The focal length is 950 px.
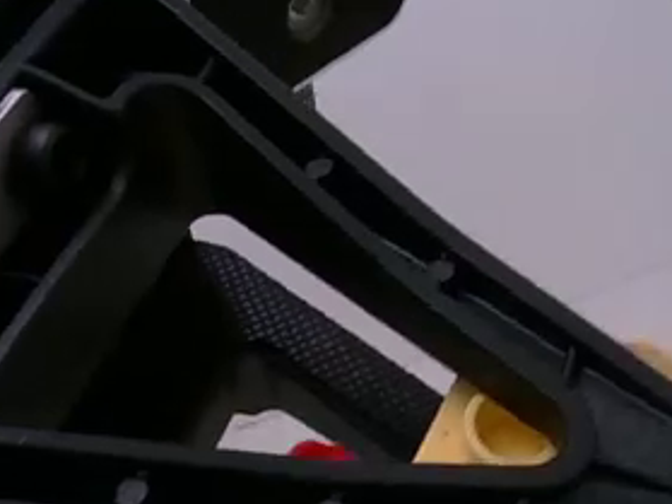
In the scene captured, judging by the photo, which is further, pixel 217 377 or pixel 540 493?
pixel 217 377

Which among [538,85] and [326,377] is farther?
[538,85]

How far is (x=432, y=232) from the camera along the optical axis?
0.087m

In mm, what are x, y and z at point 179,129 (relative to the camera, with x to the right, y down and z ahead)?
(-15, -12, 94)

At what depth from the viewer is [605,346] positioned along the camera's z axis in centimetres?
8.1

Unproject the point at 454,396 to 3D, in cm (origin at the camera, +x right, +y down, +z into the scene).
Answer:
(1.1, 1.4, 8.7)

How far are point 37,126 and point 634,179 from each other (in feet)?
2.430

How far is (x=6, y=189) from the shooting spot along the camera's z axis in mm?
86

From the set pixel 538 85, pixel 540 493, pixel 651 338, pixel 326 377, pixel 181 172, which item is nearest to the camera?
pixel 540 493

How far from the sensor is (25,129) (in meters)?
0.087

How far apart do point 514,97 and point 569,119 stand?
0.050 metres

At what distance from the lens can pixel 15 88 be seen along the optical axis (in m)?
0.087

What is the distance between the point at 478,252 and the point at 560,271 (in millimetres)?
719

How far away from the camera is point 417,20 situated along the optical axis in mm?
708

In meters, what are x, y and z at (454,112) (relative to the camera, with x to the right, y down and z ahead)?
(0.089, -0.103, 0.731)

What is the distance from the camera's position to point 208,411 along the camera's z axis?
0.120 metres

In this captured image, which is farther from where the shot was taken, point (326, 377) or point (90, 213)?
point (326, 377)

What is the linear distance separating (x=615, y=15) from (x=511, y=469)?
0.720 metres

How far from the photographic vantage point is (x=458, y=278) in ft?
0.285

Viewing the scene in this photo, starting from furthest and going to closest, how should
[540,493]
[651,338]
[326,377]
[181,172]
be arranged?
[651,338], [326,377], [181,172], [540,493]

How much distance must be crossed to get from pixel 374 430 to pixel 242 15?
0.063 m

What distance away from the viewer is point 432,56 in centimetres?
71.7
